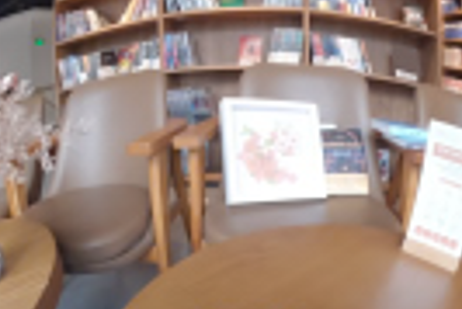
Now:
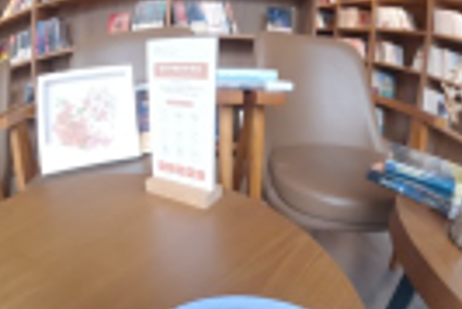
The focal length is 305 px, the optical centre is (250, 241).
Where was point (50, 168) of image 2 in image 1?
[237, 198]
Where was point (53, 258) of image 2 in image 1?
out of view
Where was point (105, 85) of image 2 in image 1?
[291, 120]
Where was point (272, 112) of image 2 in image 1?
hidden
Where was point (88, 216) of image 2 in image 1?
[365, 269]
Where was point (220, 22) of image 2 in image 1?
[355, 60]
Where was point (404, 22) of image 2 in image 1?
out of view
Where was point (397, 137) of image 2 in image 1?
out of view
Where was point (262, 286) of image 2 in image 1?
out of view
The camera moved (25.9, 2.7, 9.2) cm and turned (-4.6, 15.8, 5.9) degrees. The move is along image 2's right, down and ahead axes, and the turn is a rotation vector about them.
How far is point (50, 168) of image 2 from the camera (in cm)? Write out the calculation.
Same point in image 1: (237, 198)
Lens distortion: too large to triangulate
Depth by eye ~ 65.1 cm
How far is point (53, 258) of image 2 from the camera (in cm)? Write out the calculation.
Same point in image 1: out of view, so can't triangulate
Depth by eye ~ 28.5 cm
